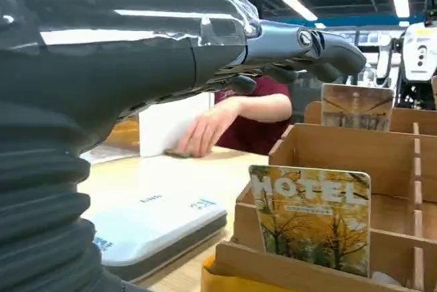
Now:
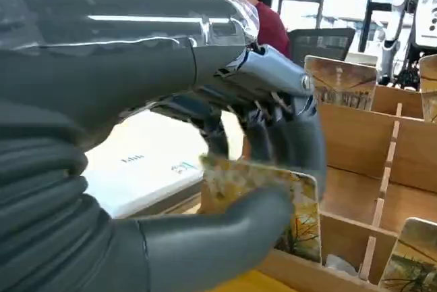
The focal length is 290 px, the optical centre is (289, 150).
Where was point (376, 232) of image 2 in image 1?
[421, 242]
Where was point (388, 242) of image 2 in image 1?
[436, 251]
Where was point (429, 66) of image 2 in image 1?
out of view
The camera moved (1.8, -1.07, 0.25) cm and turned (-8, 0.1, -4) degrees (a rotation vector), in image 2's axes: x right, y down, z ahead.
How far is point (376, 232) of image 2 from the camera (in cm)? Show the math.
In image 1: (421, 242)
Lens distortion: small
Without the rotation = (421, 242) rotated by (8, -0.1, 4) degrees = (411, 208)
Parallax in x = 411 − 376 = 35 px
Pixels from centre = 411 − 289 = 122 px
Depth = (focal length × move right − pixels from centre × move ahead) / parallax = (290 × 1.8 − 122 × 0.25) / 35 = (522 − 30.5) / 35 = 491.5 / 35 = 14.0 cm
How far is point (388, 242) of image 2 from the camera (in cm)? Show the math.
In image 1: (436, 251)
Lens distortion: small
Without the rotation = (436, 251) rotated by (8, -0.1, 4) degrees = (424, 217)
Parallax in x = 424 − 388 = 36 px
Pixels from centre = 424 − 289 = 135 px
Depth = (focal length × move right − pixels from centre × move ahead) / parallax = (290 × 1.8 − 135 × 0.25) / 36 = (522 − 33.75) / 36 = 488.25 / 36 = 13.6 cm
